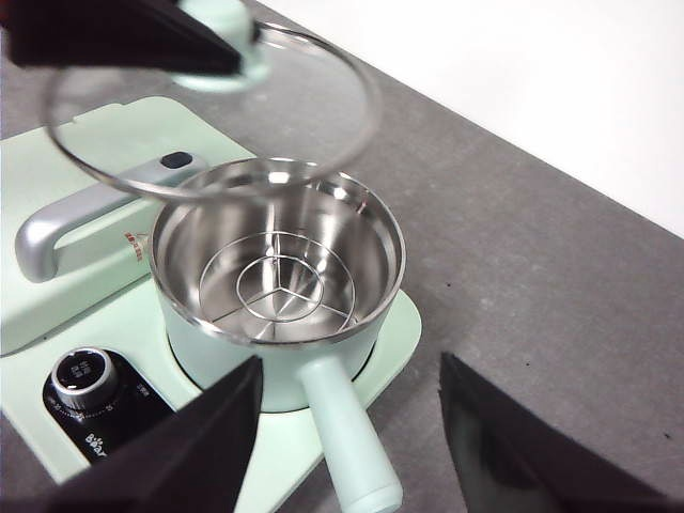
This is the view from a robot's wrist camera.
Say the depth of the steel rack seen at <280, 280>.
35.8 cm

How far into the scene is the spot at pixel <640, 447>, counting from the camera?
40.0 cm

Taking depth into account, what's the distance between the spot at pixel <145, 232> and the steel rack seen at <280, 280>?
10.2 cm

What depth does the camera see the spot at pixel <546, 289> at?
50.2 cm

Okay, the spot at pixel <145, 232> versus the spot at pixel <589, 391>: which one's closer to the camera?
the spot at pixel <145, 232>

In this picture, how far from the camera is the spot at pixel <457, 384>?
10.3 cm

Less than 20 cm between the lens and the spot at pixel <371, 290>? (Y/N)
N

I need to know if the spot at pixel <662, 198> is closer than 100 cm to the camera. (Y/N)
Y

